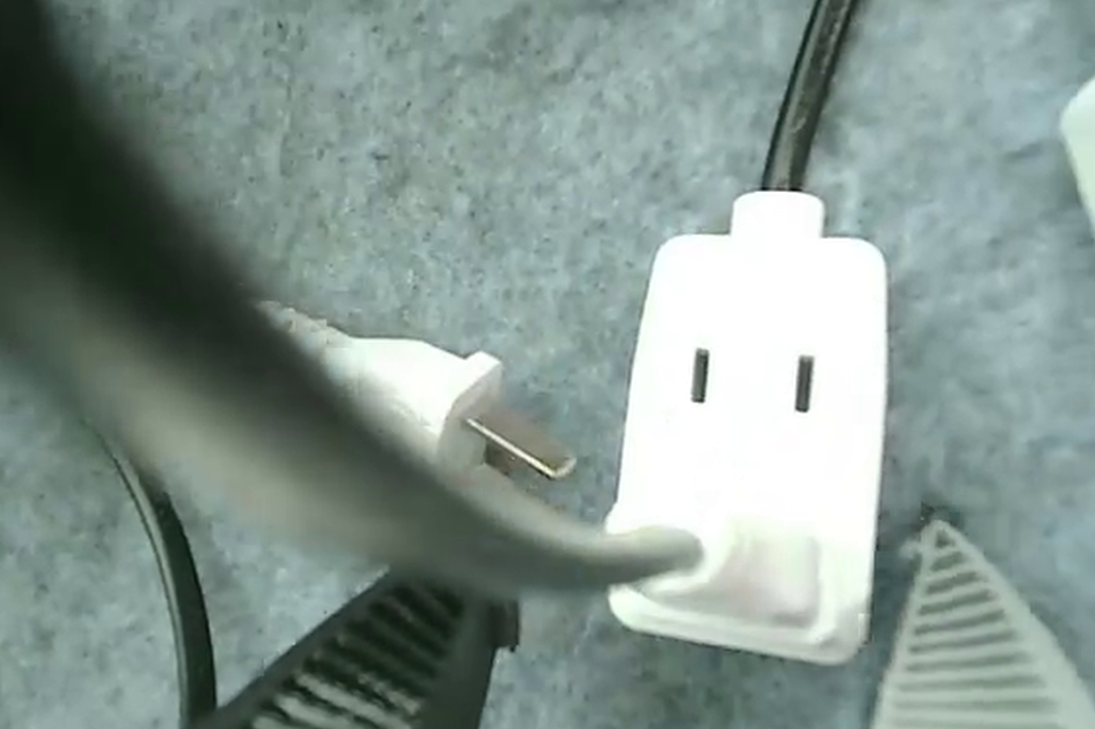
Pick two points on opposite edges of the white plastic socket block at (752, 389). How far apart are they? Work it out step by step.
Actual size: about 5.5 cm
Opposite edges: (732, 645), (768, 195)
Apparent size = sqrt((768 - 732)^2 + (645 - 195)^2) = 451 px
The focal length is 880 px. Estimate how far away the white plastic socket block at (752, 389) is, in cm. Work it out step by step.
Depth = focal length * actual size / apparent size = 880 * 5.5 / 451 = 10.7 cm
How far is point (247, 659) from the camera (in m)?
0.14
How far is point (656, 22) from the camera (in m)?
0.12
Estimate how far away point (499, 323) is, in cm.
12.7
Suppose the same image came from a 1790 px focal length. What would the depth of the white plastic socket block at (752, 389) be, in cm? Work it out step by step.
Depth = focal length * actual size / apparent size = 1790 * 5.5 / 451 = 21.8 cm
